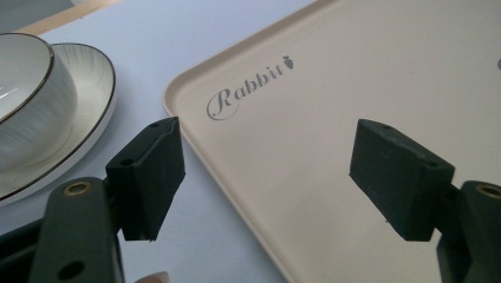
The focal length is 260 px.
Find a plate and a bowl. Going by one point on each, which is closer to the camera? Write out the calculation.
Plate: pixel (88, 63), depth ≈ 25.5 cm
Bowl: pixel (25, 103), depth ≈ 15.5 cm
Depths: 15.5 < 25.5
Closer: bowl
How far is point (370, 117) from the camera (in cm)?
20.4
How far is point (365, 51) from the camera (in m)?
0.248
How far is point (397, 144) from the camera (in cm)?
8.2
